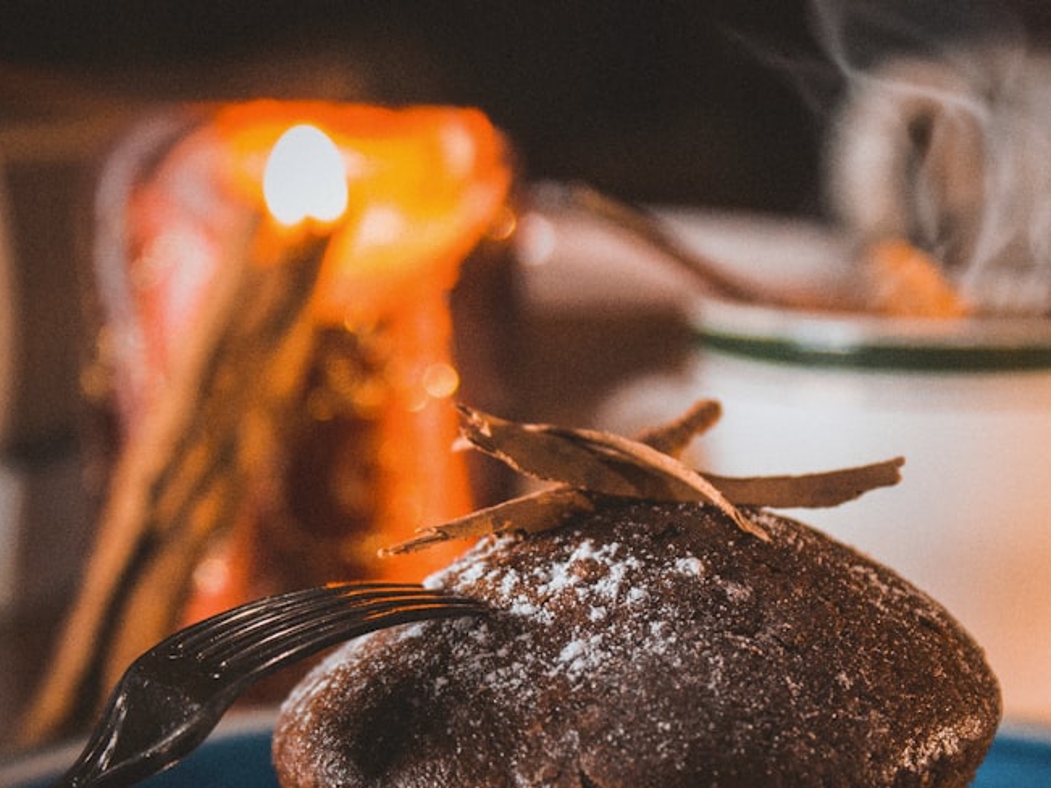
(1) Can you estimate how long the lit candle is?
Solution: 90mm.
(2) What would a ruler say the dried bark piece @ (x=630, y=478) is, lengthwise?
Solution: 59mm.
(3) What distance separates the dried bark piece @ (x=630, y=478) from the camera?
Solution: 297mm.
